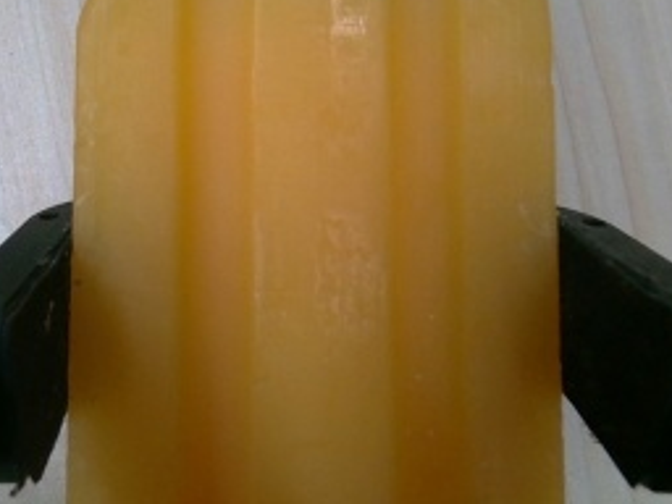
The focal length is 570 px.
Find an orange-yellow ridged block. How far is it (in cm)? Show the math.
Position in the image: (313, 366)
Opposite edges: (74, 228), (555, 228)
Apparent size = 555 - 74 = 481 px
Physical size ≈ 6.4 cm
Depth = focal length * physical size / apparent size = 570 * 6.4 / 481 = 7.6 cm
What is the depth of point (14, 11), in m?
0.170
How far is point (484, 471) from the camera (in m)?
0.072
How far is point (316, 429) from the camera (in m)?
0.071
